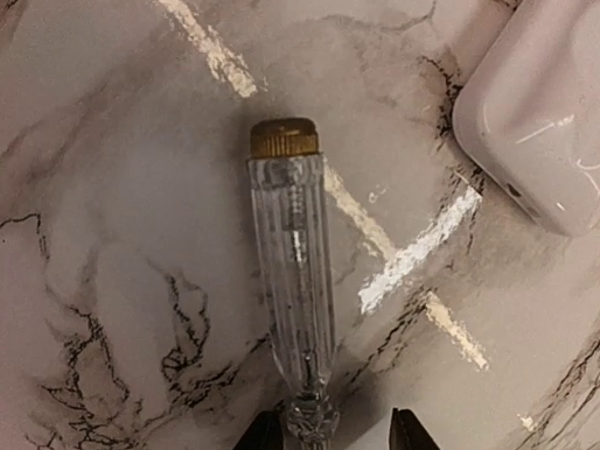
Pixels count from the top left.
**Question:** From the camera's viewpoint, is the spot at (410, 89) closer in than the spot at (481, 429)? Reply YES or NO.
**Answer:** YES

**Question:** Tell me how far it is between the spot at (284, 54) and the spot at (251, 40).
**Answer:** ~0.8 centimeters

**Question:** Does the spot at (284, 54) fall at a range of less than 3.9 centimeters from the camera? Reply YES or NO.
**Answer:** NO

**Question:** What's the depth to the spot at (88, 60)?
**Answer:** It's 7.2 centimeters away.

